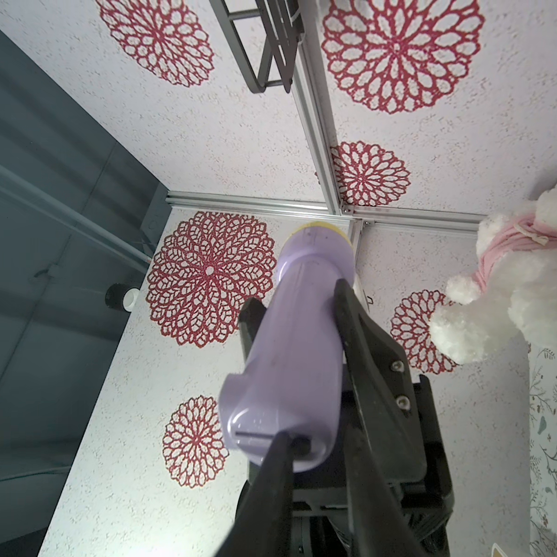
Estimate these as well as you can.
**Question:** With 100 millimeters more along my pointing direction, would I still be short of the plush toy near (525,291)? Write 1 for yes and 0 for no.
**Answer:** 1

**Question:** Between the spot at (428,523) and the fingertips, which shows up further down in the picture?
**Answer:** the spot at (428,523)

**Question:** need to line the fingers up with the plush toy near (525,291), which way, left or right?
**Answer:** right

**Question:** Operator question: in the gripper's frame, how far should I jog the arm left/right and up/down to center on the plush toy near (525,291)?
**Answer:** right 221 millimeters, down 79 millimeters

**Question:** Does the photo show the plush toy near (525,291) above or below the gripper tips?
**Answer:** above

